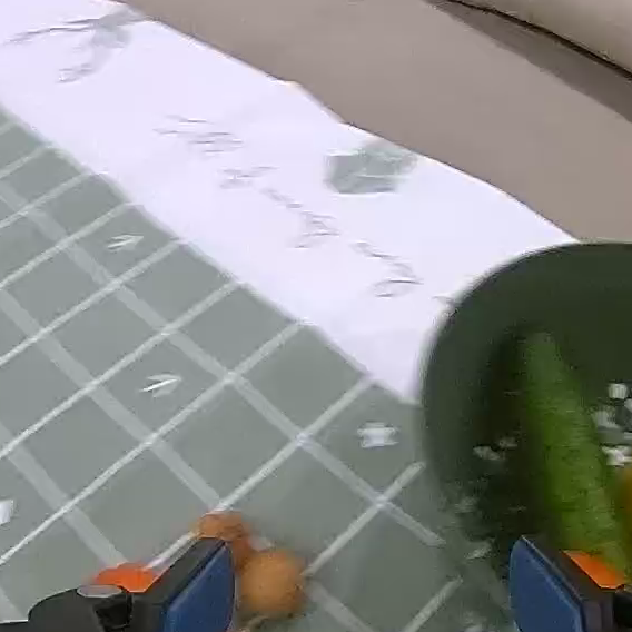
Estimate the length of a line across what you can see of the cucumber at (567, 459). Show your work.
Actual size ~ 3.0 cm
Edges: (528, 473), (601, 449)
Size in pixels = sqrt((601 - 528)**2 + (473 - 449)**2) = 77 px
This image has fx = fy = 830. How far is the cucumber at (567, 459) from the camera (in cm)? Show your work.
Distance from the camera = focal length * actual size / size in pixels = 830 * 3.0 / 77 = 32.3 cm
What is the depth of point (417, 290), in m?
0.43
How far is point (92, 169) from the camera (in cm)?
49.1
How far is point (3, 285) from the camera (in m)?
0.42
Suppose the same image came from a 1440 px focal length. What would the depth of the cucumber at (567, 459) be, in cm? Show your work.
Distance from the camera = focal length * actual size / size in pixels = 1440 * 3.0 / 77 = 56.1 cm
